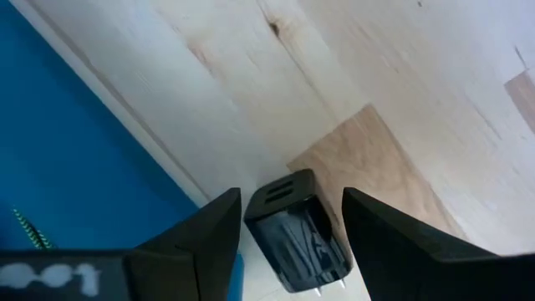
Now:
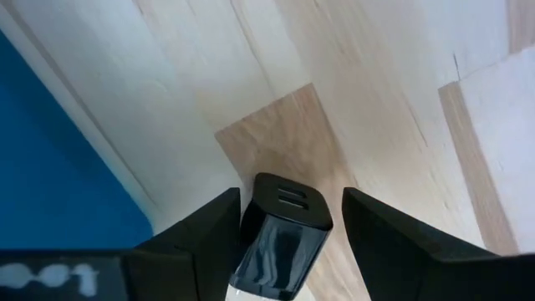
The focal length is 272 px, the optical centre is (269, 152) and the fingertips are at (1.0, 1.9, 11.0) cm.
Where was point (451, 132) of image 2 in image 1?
[528, 121]
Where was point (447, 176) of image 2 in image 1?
[534, 168]
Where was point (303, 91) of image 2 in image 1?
[363, 112]
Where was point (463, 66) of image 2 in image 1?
[529, 56]
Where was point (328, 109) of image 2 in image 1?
[391, 124]
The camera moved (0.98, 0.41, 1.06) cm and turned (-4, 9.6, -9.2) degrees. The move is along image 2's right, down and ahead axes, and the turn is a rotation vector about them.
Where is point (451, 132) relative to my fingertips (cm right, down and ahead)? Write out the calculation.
In image 1: (528, 121)
Lens distortion: small, but there's too little parallax to triangulate reliably
Depth by eye ≈ 11.2 cm
Right of the camera = (x - centre x) * depth / focal length = (451 - 269) * 11.2 / 272 = 7.5 cm
Down from the camera = (y - centre y) * depth / focal length = (132 - 152) * 11.2 / 272 = -0.8 cm
Offset = (right, down, depth) - fingertips = (7.5, -0.8, 11.2) - (1.0, 1.9, 11.0) = (6.5, -2.7, 0.2) cm
Is that point where the fingertips would close? no
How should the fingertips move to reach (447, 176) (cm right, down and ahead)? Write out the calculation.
In image 1: (534, 168)
Lens distortion: small
Corrected for the turn = (534, 168) rotated by (4, -9.6, 9.2) degrees = (452, 181)
Parallax in x = 452 - 447 = 5 px, too small to triangulate
Depth by eye ≈ 11.9 cm
Right of the camera = (x - centre x) * depth / focal length = (447 - 269) * 11.9 / 272 = 7.8 cm
Down from the camera = (y - centre y) * depth / focal length = (176 - 152) * 11.9 / 272 = 1.1 cm
Offset = (right, down, depth) - fingertips = (7.8, 1.1, 11.9) - (1.0, 1.9, 11.0) = (6.8, -0.8, 0.9) cm
Is that point where the fingertips would close? no
